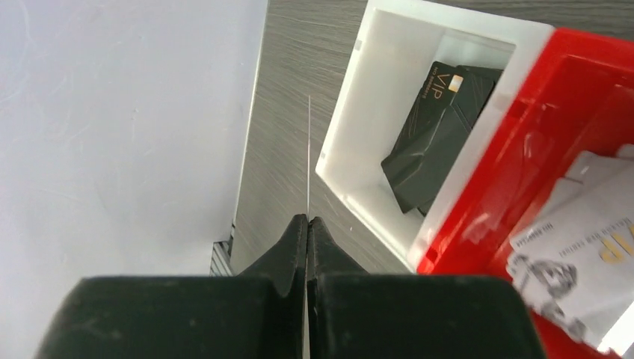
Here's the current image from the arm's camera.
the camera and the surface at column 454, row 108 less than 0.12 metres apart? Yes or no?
No.
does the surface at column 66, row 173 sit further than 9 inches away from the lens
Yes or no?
Yes.
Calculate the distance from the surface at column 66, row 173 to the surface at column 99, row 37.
223 millimetres.
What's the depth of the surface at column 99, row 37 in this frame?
462 millimetres.
